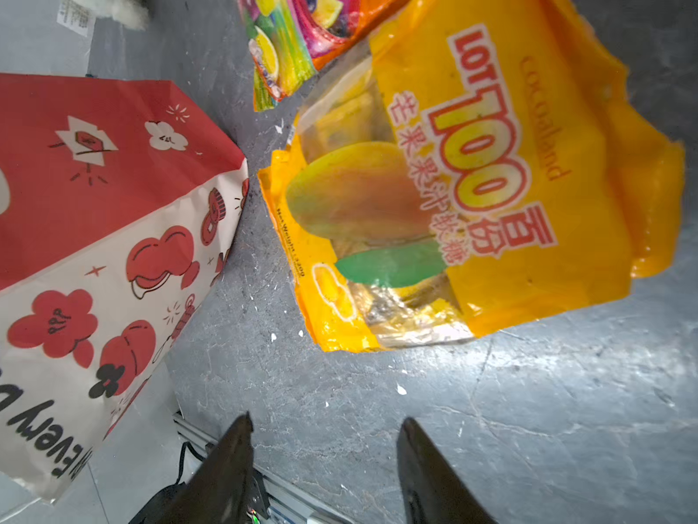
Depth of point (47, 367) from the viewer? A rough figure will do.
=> 0.15 meters.
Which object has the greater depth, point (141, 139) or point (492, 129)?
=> Point (141, 139).
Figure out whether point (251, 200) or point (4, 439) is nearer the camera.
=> Point (4, 439).
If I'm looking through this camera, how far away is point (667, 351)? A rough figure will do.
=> 0.14 meters.
